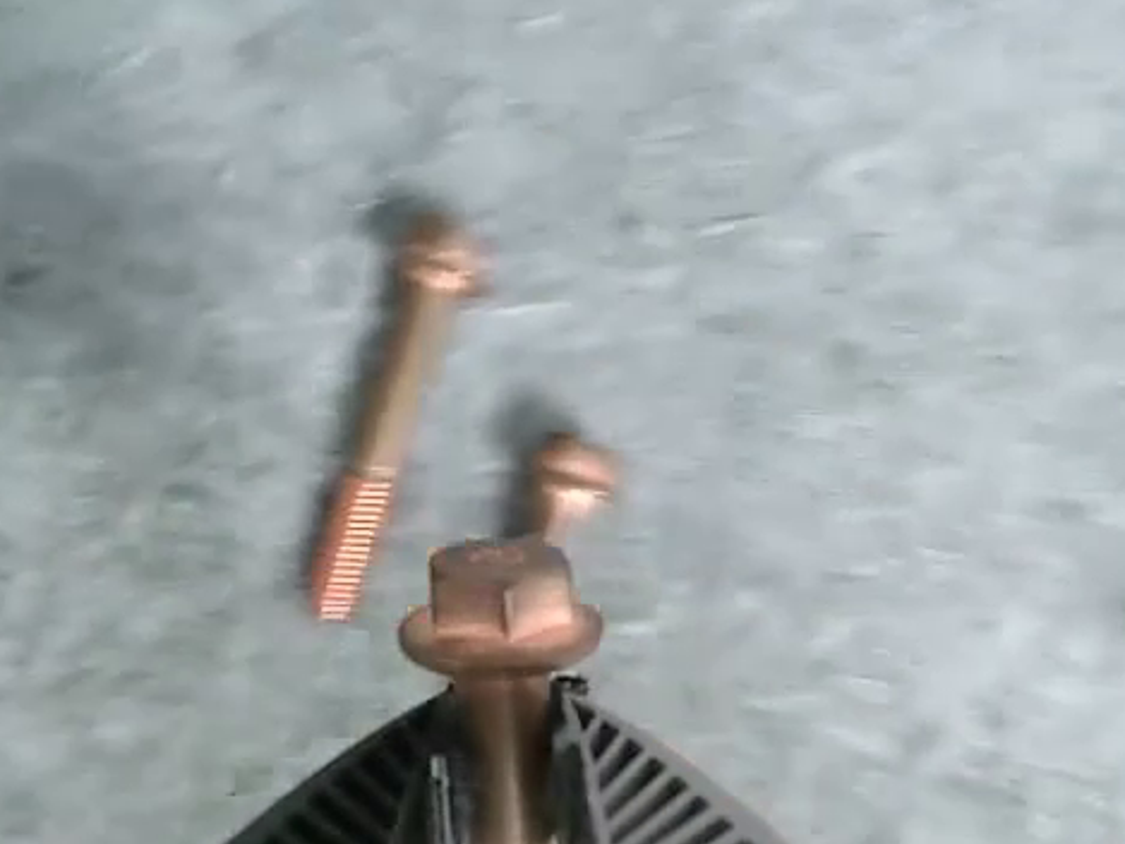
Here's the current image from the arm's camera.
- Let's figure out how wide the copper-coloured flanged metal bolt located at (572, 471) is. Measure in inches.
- It's about 0.8 in across.
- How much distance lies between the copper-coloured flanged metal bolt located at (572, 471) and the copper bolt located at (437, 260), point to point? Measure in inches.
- Estimated: 1.8 in.
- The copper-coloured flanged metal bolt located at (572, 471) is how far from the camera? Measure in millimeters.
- I'd say 204 mm.
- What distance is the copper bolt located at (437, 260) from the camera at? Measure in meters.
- It's roughly 0.197 m from the lens.
